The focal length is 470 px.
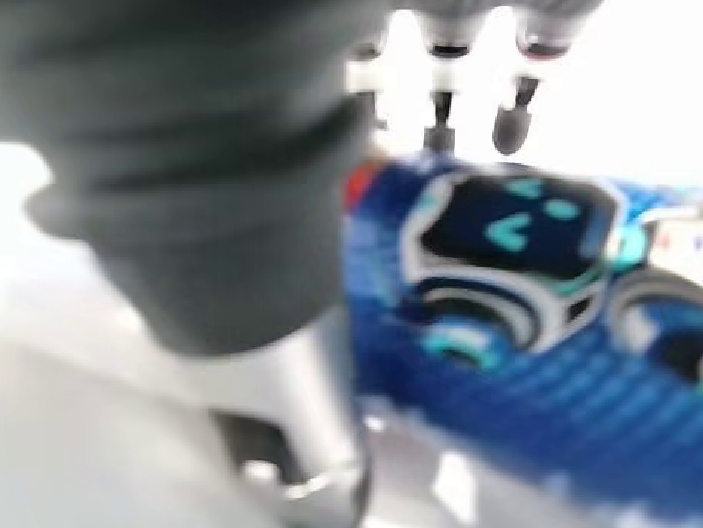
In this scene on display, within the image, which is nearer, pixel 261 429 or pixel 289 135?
pixel 289 135

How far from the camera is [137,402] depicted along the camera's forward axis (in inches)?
5.98

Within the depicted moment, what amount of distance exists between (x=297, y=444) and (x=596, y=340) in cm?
5.7

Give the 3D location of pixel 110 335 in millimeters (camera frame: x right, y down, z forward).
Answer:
(-85, 26, 170)

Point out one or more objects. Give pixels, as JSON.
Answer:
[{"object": "bottle", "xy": [589, 346]}]

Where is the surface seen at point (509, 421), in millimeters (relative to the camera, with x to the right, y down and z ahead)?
(30, 30, 88)

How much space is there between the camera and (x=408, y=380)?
0.098m

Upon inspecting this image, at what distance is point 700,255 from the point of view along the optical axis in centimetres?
8.1

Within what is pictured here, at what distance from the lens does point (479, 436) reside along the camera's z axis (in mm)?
90

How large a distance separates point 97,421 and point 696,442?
0.152 metres

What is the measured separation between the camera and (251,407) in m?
0.076

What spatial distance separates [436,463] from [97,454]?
9.6 cm

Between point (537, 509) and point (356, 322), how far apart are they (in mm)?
59

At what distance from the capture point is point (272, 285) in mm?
68

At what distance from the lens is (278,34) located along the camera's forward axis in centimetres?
5.1

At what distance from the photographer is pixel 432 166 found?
0.353ft

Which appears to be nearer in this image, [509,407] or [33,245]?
[509,407]

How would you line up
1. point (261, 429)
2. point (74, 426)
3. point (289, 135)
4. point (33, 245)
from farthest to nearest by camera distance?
point (33, 245), point (74, 426), point (261, 429), point (289, 135)
